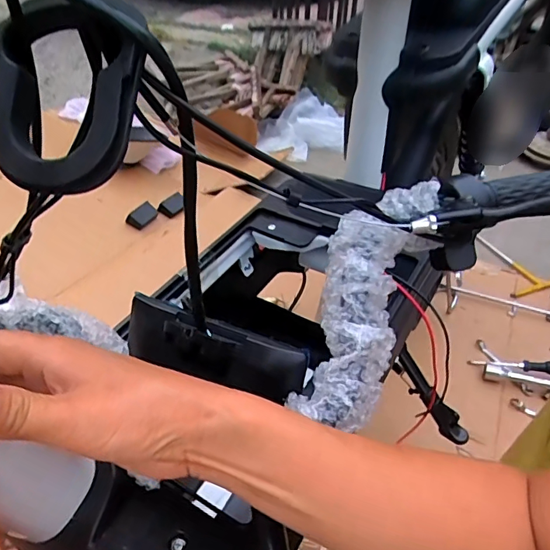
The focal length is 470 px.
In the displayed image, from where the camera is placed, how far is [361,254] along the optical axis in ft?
1.116

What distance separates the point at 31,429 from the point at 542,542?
278mm

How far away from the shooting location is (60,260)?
3.659ft

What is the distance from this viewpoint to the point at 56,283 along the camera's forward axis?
1086 mm

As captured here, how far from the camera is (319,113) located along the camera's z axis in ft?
5.635

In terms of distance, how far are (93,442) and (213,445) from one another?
5.9 cm

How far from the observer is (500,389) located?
2.758 ft

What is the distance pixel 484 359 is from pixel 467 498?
0.698 meters

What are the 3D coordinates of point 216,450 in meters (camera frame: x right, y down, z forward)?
(-0.031, 0.092, 0.248)

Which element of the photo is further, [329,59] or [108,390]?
[329,59]

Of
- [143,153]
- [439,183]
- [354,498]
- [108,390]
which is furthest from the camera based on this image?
[143,153]

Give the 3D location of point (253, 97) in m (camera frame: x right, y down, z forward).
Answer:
(-0.076, -0.617, 1.631)

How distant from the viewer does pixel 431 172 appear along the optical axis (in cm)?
85.6

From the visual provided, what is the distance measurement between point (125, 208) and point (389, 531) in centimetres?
109.6

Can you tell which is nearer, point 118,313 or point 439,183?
point 439,183

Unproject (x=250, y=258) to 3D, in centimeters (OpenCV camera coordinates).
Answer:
(-3.4, -2.2, 65.2)

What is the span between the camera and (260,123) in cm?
163.8

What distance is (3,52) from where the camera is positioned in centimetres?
21.9

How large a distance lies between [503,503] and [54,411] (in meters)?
0.252

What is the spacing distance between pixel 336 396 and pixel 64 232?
3.258 ft

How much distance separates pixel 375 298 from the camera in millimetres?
340

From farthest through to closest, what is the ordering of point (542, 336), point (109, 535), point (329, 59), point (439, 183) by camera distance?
point (542, 336) → point (329, 59) → point (439, 183) → point (109, 535)
